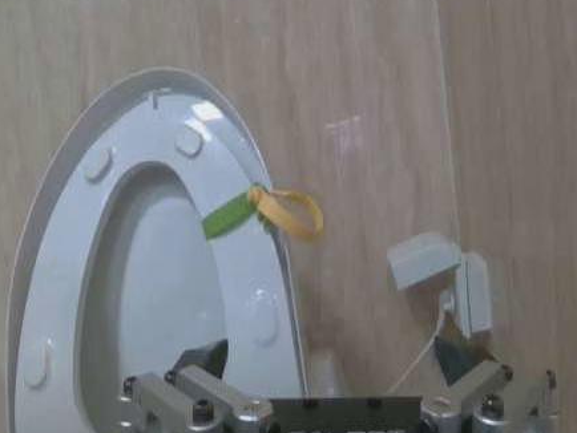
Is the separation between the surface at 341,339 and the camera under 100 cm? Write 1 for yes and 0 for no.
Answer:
1
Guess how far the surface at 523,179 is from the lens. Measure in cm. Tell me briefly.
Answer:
It's about 51.9 cm away.
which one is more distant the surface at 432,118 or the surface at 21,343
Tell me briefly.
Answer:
Probably the surface at 432,118.
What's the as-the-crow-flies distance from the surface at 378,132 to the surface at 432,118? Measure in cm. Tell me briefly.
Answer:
10.2 cm or so.
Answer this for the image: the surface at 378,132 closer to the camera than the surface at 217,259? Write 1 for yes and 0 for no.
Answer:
0
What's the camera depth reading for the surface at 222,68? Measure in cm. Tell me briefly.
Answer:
Close to 84.3 cm.
